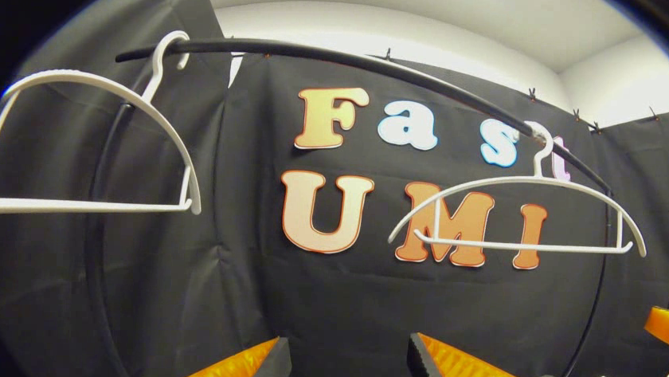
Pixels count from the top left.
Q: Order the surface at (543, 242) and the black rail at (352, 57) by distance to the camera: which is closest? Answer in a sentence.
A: Between the surface at (543, 242) and the black rail at (352, 57), the one closer to the camera is the black rail at (352, 57).
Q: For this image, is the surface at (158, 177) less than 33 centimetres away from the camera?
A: No.
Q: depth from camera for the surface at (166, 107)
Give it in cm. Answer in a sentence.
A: The surface at (166, 107) sits 60.8 centimetres from the camera.
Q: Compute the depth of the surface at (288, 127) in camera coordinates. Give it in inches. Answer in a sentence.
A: In this image, the depth of the surface at (288, 127) is roughly 37.9 inches.
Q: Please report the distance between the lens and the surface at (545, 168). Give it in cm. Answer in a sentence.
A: From where the picture was taken, the surface at (545, 168) is about 79.5 centimetres away.
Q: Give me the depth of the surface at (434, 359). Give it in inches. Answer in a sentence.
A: The camera sees the surface at (434, 359) at a depth of 3.7 inches.
